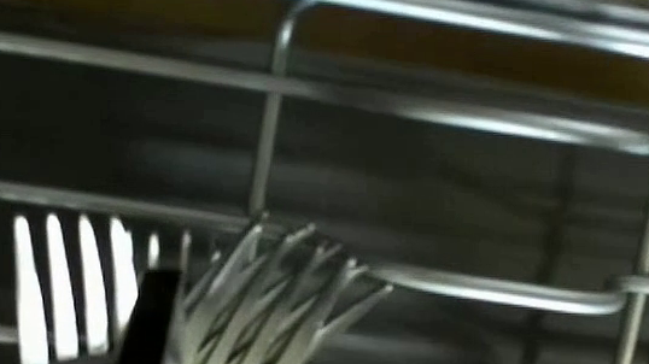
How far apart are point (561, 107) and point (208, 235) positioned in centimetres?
8.7

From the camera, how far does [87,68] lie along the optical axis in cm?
19.2

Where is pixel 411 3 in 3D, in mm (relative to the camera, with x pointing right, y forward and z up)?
(13, 135, 27)

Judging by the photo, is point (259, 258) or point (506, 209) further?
point (506, 209)

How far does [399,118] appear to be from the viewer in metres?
0.212

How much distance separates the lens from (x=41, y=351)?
0.185 m

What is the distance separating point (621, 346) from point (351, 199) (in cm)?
7.3

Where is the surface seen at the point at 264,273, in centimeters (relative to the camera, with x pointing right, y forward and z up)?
(-1.3, 18.8, -2.0)

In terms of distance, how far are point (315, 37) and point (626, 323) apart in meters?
0.100

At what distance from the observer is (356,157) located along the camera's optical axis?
0.694 ft

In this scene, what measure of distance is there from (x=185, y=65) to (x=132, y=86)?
0.60 inches

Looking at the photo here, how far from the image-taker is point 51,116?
0.192m

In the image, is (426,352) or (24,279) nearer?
(24,279)

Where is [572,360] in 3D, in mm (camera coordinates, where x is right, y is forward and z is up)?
(62, 227, -45)

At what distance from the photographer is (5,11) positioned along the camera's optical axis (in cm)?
18.5

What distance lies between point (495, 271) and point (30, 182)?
0.373ft

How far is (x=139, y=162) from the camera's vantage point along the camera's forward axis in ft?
0.646

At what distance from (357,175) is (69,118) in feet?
0.224

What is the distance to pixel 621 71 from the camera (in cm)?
22.4

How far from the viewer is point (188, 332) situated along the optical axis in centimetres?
17.8

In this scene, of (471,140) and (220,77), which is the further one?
(471,140)
